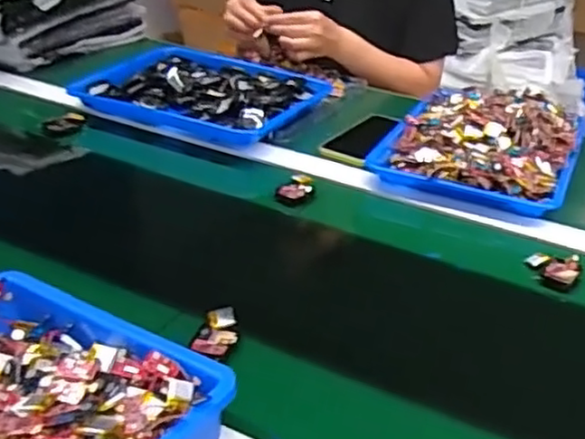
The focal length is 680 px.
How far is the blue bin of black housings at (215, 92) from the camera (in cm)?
104.4
